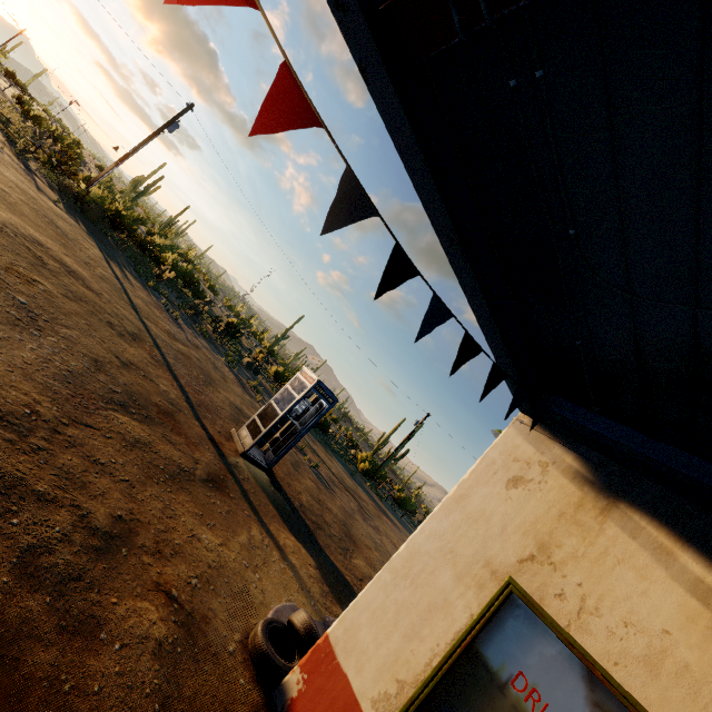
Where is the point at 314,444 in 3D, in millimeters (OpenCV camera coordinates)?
(-2611, 5535, 22281)

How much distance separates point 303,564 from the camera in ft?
21.7

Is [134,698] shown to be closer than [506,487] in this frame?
Yes

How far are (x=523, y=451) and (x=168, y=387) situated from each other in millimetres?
7793

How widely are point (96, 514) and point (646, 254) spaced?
16.6 ft

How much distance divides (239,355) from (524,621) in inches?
977

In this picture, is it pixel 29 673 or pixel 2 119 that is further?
pixel 2 119

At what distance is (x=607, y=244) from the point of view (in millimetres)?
2119

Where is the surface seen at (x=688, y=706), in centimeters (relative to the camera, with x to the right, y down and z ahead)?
(214, 226, 229)

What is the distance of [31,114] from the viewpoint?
31203mm

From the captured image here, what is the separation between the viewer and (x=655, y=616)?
262 cm

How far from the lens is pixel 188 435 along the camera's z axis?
727 cm

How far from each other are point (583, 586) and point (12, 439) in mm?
5443

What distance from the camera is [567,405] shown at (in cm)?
379

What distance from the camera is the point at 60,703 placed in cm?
228

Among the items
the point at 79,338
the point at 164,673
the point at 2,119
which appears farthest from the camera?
the point at 2,119

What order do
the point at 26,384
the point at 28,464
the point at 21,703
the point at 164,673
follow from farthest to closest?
the point at 26,384 > the point at 28,464 > the point at 164,673 > the point at 21,703

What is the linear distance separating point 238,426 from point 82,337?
5.16 m

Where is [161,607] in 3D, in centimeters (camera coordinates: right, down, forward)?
(-183, 237, 335)

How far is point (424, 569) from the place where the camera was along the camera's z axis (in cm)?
367

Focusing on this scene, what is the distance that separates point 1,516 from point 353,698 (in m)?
3.41

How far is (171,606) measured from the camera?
3465mm

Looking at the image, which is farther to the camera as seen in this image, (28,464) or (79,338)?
(79,338)
